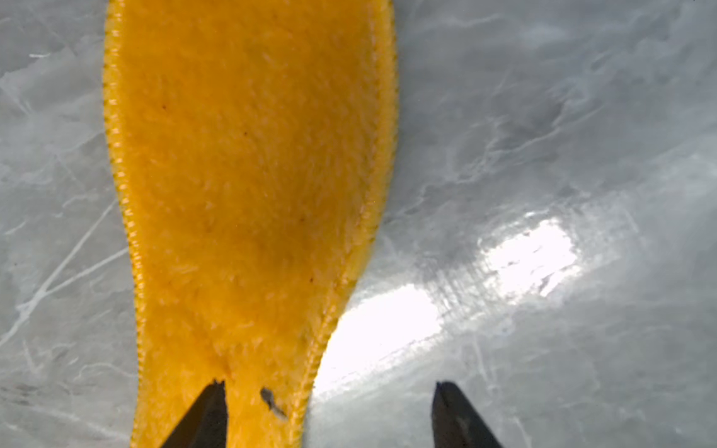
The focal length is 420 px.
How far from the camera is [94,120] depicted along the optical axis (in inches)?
4.67

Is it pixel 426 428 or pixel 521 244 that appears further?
pixel 426 428

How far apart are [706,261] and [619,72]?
0.056 metres

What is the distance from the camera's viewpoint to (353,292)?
0.133 metres

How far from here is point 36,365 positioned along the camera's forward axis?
0.153 meters

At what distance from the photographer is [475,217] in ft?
0.408

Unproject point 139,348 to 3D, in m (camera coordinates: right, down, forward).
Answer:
(-0.074, 0.038, 0.144)

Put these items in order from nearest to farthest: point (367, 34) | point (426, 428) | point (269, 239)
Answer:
1. point (367, 34)
2. point (269, 239)
3. point (426, 428)

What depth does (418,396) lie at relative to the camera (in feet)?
0.481

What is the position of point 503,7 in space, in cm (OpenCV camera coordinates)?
(3.6, -5.1, 10.4)

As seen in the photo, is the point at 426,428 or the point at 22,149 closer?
the point at 22,149

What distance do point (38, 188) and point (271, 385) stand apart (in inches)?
3.69

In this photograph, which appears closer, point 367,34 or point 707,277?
point 367,34

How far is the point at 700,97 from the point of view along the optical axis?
0.110m

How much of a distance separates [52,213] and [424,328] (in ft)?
0.404

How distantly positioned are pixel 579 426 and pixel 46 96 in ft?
0.617

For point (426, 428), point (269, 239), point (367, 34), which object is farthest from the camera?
point (426, 428)

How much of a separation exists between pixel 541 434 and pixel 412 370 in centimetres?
4.5

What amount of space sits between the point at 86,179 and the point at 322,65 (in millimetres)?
82

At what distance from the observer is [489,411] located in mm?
147

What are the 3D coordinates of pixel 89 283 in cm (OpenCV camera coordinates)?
(-9.1, 1.8, 14.0)

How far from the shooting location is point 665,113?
0.112 meters

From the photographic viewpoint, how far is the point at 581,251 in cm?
12.6
